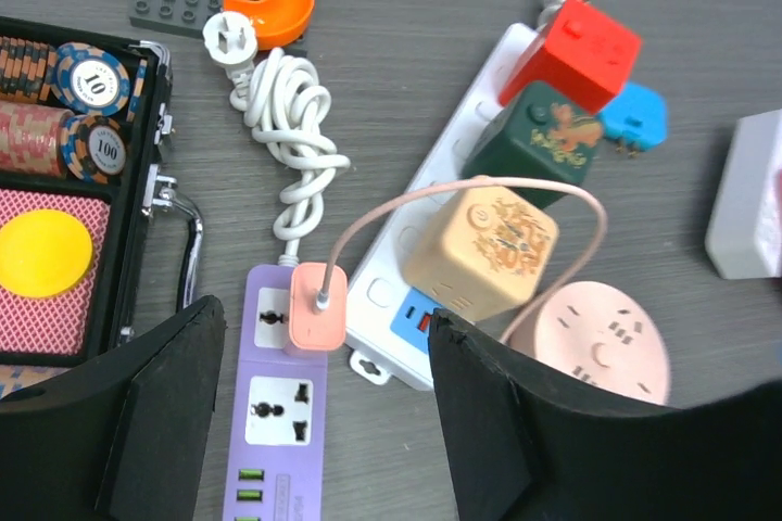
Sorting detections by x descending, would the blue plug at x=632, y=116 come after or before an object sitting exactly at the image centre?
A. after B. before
B

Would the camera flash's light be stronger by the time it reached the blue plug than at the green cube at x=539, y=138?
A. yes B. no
B

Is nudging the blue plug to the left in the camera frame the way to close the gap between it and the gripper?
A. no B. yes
B

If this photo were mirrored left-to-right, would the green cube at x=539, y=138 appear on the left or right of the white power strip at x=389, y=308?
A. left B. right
A

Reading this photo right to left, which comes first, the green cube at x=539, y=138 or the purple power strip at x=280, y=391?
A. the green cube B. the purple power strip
A

